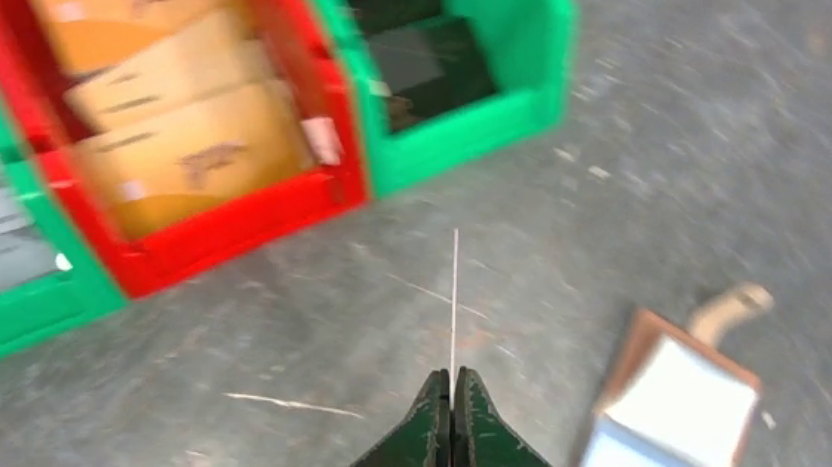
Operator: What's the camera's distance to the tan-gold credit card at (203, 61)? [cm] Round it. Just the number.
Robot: 28
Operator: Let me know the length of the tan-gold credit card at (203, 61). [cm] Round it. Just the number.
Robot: 9
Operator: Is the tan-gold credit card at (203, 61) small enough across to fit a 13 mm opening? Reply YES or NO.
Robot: NO.
